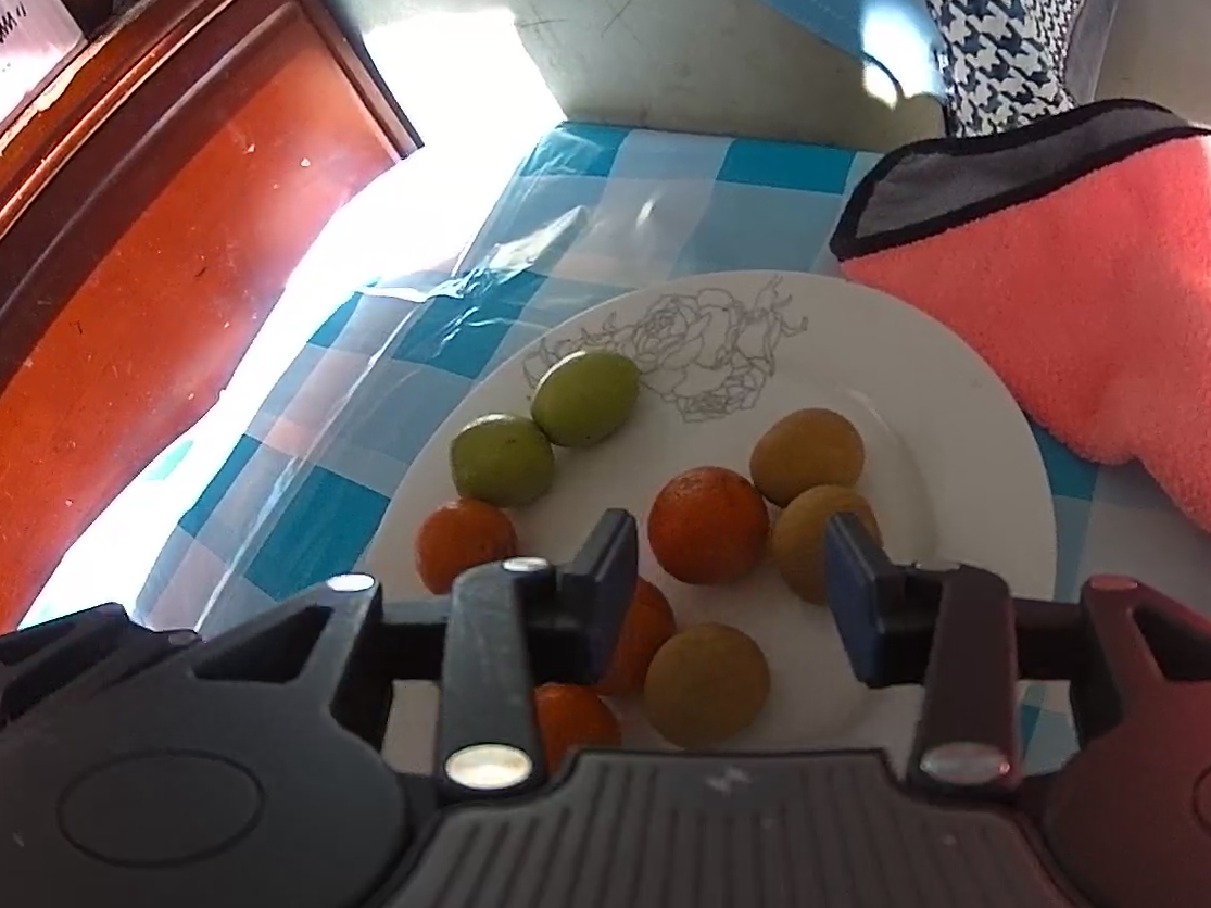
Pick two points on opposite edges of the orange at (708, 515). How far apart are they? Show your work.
Physical span ≈ 3.0 cm
Endpoints: (708, 467), (708, 583)
Span in the image = 583 − 467 = 116 px
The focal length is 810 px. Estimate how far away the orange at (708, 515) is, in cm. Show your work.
Distance = focal length × physical span ÷ span in the image = 810 × 3.0 ÷ 116 = 20.9 cm
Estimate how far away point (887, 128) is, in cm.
32.4
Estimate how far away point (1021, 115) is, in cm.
40.9
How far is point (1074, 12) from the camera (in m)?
0.49
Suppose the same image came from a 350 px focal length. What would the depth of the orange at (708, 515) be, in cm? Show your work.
Distance = focal length × physical span ÷ span in the image = 350 × 3.0 ÷ 116 = 9.1 cm
